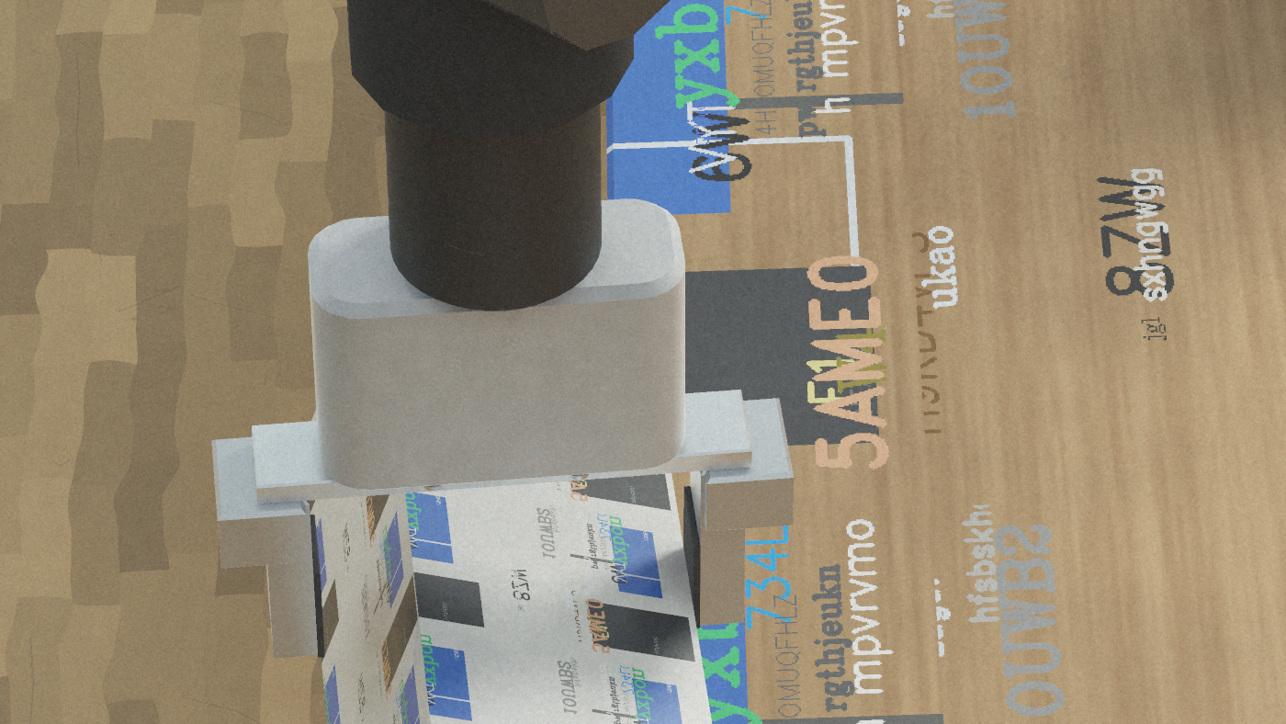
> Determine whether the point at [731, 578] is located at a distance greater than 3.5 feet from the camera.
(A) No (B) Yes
B
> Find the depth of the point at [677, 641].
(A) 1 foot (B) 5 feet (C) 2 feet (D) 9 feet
B
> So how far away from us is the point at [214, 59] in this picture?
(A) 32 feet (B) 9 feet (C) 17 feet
B
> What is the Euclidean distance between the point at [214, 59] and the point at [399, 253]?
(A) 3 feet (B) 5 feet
B
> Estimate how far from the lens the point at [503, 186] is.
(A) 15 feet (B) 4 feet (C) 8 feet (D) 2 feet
B
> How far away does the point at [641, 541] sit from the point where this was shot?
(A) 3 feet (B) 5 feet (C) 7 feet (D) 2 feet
B
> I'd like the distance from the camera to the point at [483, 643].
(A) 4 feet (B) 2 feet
A
